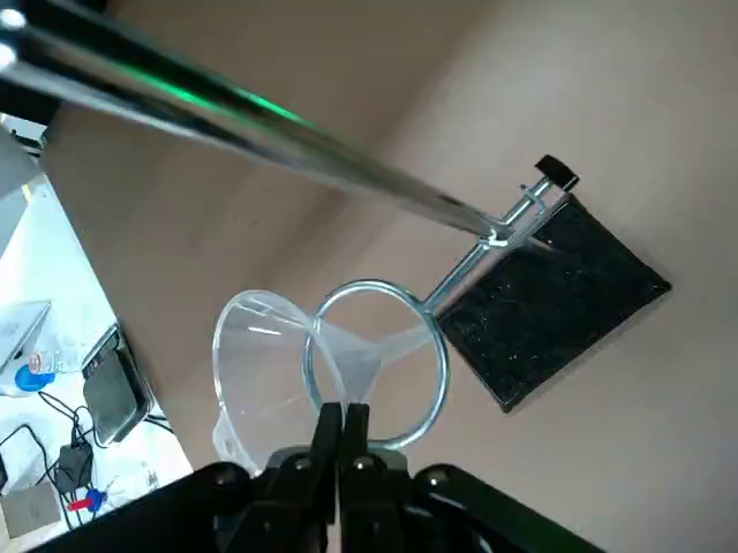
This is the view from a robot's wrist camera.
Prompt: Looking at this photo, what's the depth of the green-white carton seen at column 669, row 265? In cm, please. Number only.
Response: Not visible.

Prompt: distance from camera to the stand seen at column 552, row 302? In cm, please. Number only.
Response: 46

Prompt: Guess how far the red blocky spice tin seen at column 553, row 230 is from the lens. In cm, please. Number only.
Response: Red blocky spice tin not visible.

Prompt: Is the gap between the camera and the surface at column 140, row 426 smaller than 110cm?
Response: Yes.

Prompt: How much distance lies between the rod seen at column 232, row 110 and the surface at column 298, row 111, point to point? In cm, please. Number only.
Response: 65

